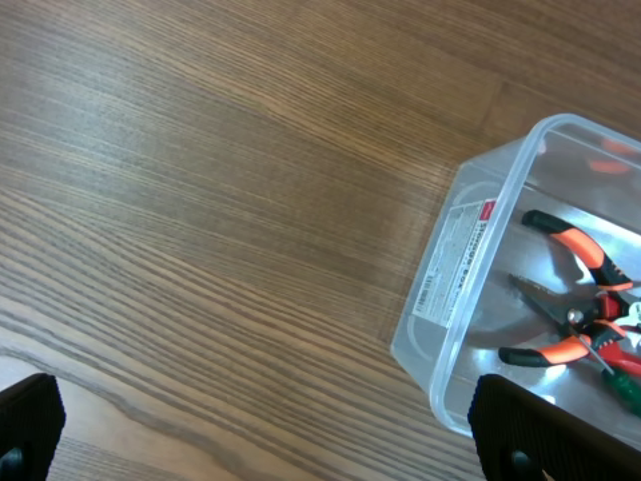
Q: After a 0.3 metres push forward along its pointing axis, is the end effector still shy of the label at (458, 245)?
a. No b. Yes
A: a
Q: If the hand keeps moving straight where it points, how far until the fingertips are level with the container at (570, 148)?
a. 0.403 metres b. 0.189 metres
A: b
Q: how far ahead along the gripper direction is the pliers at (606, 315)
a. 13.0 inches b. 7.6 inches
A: b
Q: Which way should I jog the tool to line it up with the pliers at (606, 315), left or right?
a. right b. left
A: a
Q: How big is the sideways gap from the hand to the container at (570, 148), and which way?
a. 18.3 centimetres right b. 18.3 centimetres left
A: a
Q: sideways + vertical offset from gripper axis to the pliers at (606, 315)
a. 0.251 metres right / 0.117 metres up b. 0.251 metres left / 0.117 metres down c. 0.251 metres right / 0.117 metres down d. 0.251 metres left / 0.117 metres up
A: c
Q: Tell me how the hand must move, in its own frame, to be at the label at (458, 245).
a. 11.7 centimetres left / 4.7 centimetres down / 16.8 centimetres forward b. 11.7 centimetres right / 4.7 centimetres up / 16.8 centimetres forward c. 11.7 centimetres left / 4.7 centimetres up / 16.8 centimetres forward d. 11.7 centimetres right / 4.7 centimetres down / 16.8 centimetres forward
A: d
